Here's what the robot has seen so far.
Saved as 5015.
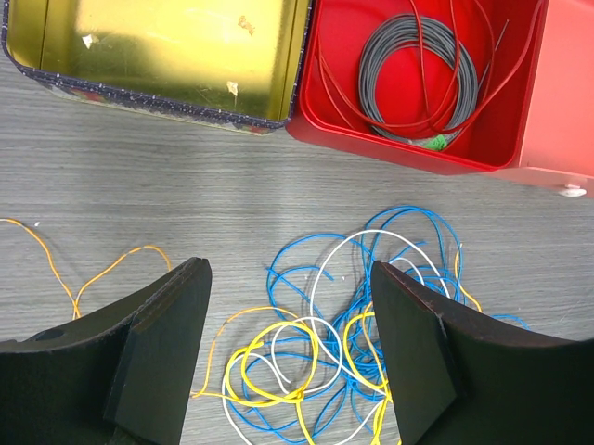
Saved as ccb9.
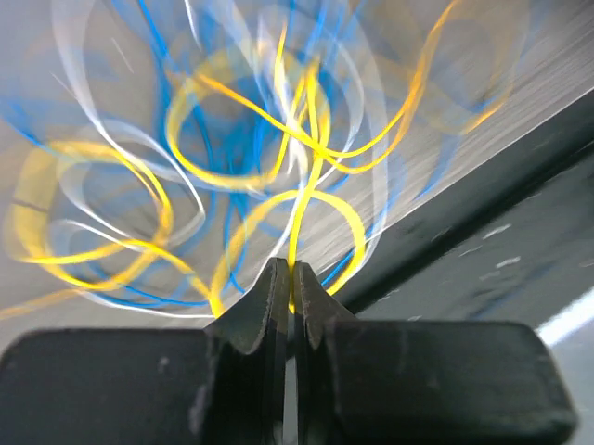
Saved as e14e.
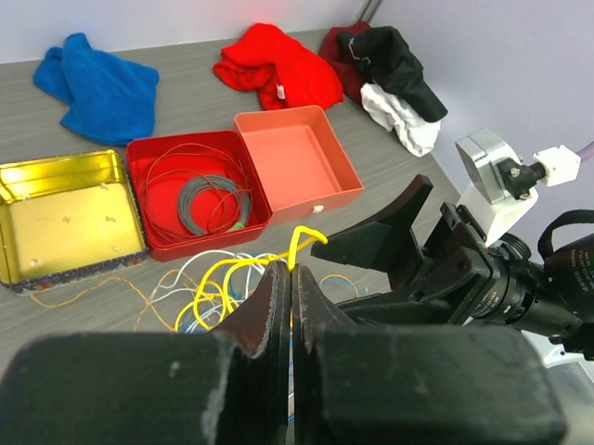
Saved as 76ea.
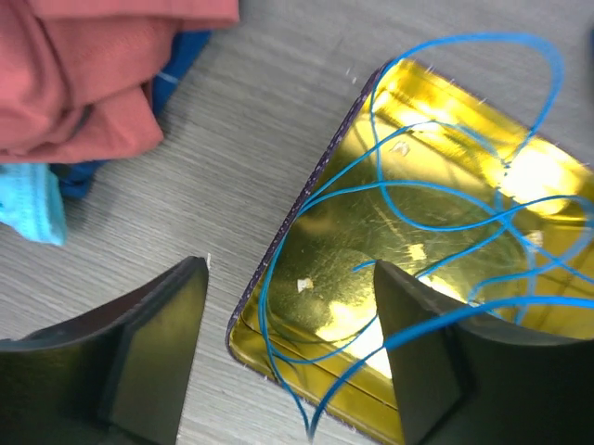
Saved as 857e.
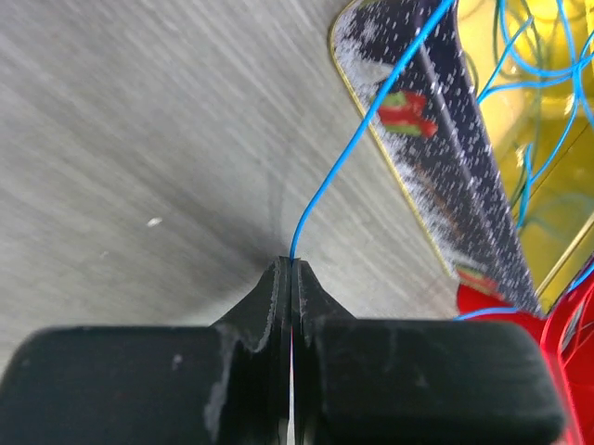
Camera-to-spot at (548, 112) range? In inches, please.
8.9
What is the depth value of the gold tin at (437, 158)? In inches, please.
5.6
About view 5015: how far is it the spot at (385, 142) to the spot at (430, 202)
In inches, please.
4.3
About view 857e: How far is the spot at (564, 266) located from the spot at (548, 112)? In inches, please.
3.9
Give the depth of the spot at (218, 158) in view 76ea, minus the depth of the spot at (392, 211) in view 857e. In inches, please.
1.7
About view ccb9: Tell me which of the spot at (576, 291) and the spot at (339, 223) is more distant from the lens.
spot at (576, 291)
